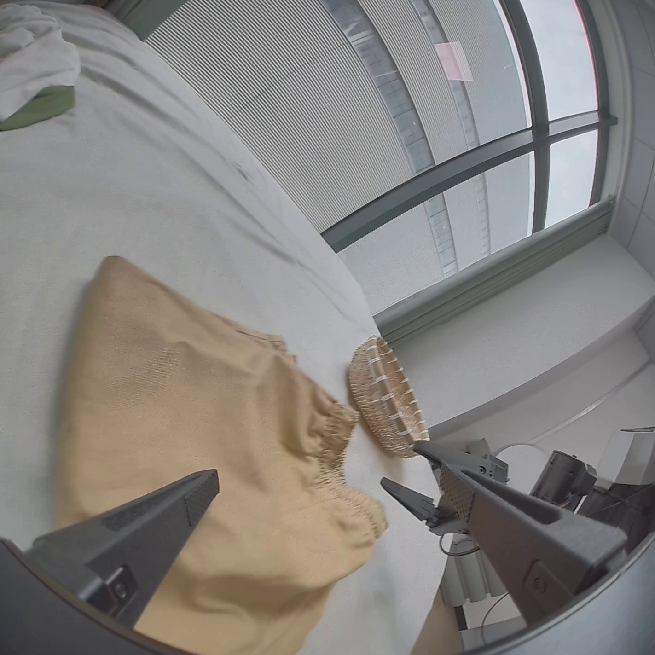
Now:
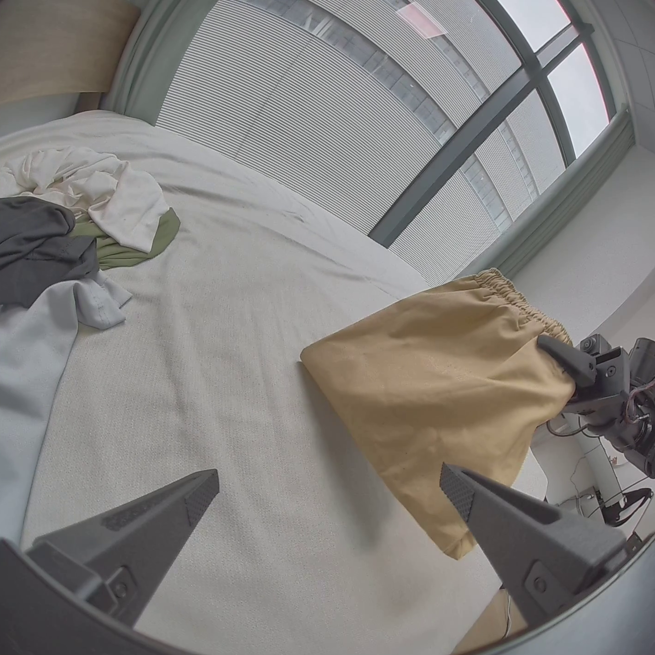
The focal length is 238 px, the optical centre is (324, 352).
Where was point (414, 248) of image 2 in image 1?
[361, 264]
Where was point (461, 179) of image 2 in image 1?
[422, 213]
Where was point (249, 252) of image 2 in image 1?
[139, 165]
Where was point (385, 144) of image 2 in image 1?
[366, 149]
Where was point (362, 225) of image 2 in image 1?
[317, 223]
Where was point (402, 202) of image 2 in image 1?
[362, 214]
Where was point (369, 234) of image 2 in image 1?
[322, 232]
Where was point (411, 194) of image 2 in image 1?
[373, 209]
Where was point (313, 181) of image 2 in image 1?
[279, 158]
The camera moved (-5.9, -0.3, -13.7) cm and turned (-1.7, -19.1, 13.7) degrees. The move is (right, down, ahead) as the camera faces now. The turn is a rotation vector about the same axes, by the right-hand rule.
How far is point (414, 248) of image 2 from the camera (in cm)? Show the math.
Same point in image 1: (361, 264)
Lens distortion: too large to triangulate
Depth ≈ 142.0 cm
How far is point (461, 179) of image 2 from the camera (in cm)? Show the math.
Same point in image 1: (422, 213)
Lens distortion: too large to triangulate
Depth ≈ 108.4 cm
